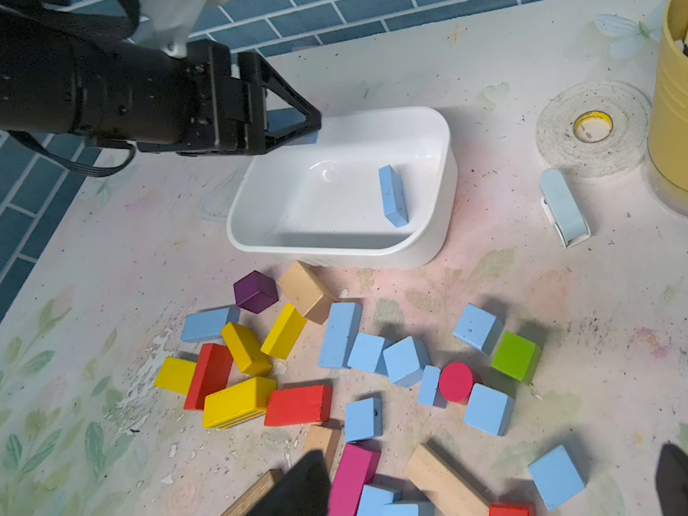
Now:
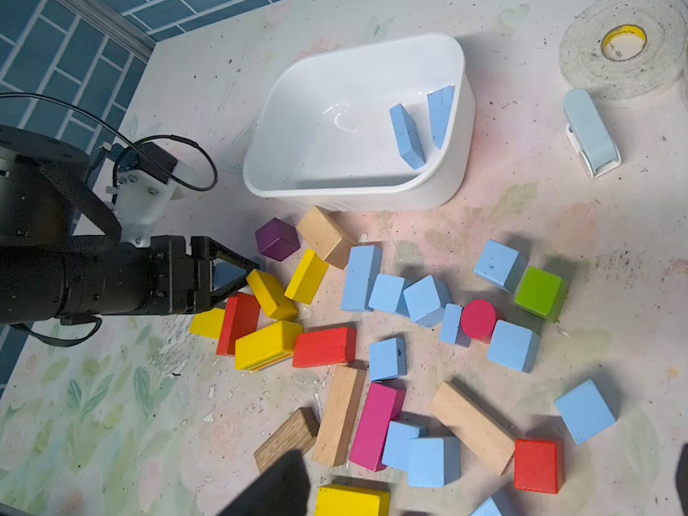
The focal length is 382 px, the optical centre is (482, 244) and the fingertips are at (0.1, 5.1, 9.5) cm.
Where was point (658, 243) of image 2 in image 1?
[624, 312]
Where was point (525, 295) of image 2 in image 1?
[501, 359]
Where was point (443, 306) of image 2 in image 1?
[421, 368]
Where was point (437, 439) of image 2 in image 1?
[411, 505]
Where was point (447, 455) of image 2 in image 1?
out of view
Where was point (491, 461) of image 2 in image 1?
out of view
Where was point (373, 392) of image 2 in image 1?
[348, 453]
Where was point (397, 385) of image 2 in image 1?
[372, 446]
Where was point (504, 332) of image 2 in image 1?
[480, 395]
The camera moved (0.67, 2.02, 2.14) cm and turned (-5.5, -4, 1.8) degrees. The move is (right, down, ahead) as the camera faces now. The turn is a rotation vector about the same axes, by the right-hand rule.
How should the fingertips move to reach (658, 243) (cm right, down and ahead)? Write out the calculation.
Match in image 1: (624, 312)
Lens distortion: small, but non-square pixels can throw off triangulation
Depth ~ 30.4 cm
Right of the camera = (x - centre x) * depth / focal length = (658 - 482) * 30.4 / 382 = 14.0 cm
Down from the camera = (y - centre y) * depth / focal length = (243 - 244) * 30.4 / 382 = -0.1 cm
Offset = (right, down, depth) - fingertips = (14.0, -0.1, 30.4) - (0.1, 5.1, 9.5) = (13.9, -5.2, 20.9) cm
Between the fingers? no
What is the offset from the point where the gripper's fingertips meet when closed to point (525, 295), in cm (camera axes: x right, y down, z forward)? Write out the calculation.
Match in image 1: (501, 359)
Lens distortion: small, but non-square pixels can throw off triangulation
Depth ~ 29.5 cm
Right of the camera ~ 3.3 cm
Down from the camera ~ 3.6 cm
Offset = (right, down, depth) - fingertips = (3.3, 3.6, 29.5) - (0.1, 5.1, 9.5) = (3.2, -1.5, 20.0) cm
Between the fingers? no
